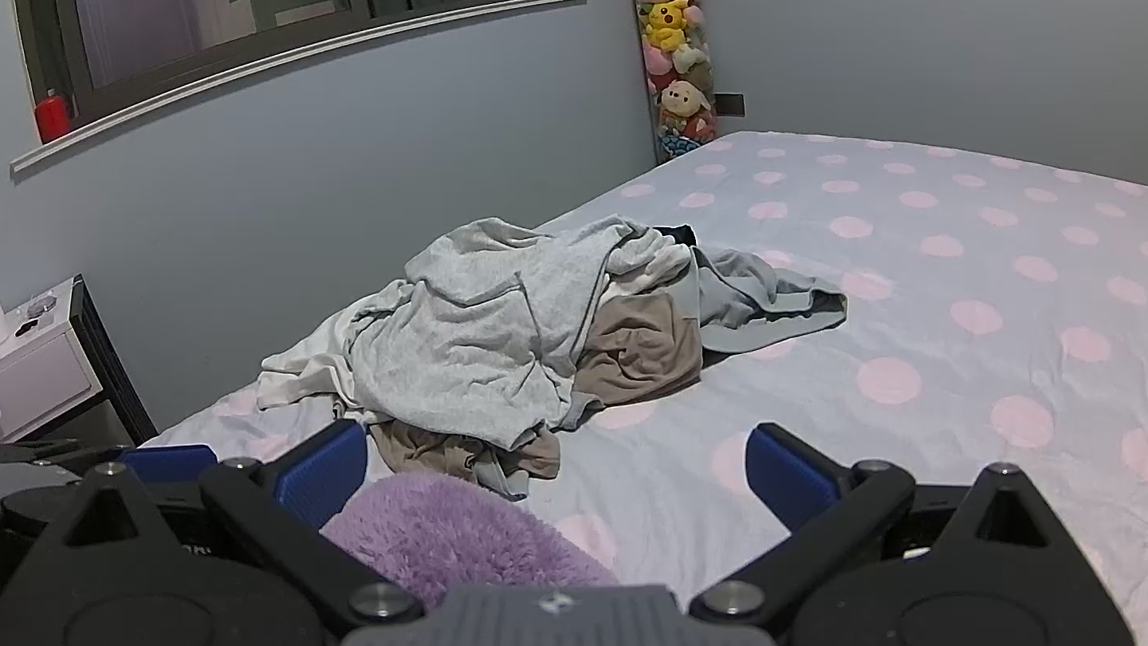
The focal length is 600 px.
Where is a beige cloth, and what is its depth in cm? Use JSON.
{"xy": [642, 350], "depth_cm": 57.6}
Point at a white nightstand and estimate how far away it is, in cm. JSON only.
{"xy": [57, 368], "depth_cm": 80.0}
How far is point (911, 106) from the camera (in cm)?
157.9
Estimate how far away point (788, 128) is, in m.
2.00
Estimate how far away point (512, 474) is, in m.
0.50
